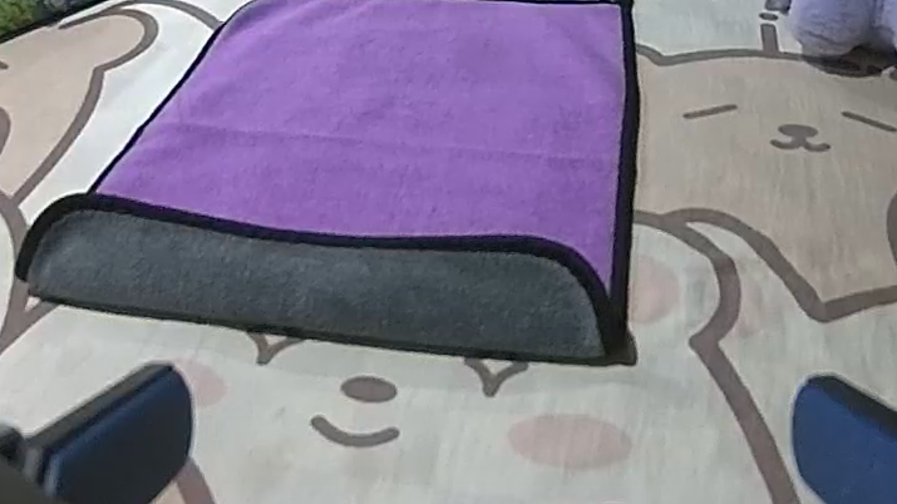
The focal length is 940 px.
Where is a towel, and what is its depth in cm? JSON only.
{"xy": [371, 167], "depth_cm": 50.3}
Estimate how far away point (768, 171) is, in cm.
49.9
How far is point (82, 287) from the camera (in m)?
0.418
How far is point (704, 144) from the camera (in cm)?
52.2
